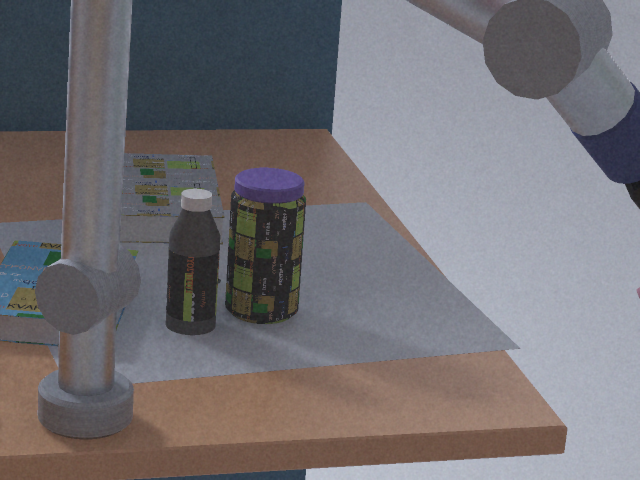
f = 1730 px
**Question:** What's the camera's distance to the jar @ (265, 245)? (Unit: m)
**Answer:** 1.72

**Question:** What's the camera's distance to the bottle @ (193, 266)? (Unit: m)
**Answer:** 1.69

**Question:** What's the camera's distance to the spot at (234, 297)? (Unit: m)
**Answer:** 1.75

